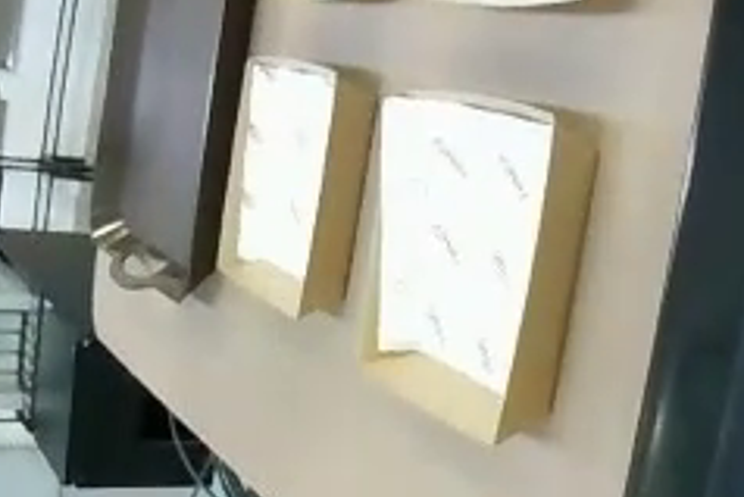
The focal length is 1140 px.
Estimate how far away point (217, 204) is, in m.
0.809
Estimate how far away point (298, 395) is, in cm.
69.5
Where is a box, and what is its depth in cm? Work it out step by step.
Position in the image: (479, 182)
Edge pixels: (441, 419), (494, 104)
Size in pixels = sqrt((494 - 441)**2 + (419 - 104)**2) = 319 px
Real size ~ 14.5 cm
Depth = focal length * real size / size in pixels = 1140 * 14.5 / 319 = 51.8 cm
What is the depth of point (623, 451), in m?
0.448
